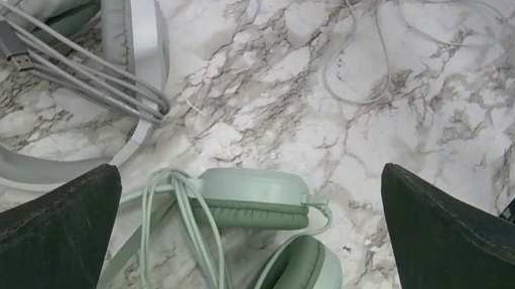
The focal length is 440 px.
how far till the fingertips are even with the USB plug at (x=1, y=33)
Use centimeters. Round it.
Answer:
17 centimeters
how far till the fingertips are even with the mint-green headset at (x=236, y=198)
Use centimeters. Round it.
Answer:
9 centimeters
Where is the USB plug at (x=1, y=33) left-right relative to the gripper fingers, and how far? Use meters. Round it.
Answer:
left 0.19 meters
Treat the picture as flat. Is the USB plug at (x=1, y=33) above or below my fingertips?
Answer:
above
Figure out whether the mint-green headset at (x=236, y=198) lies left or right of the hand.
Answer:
left
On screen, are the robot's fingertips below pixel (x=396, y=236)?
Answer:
no
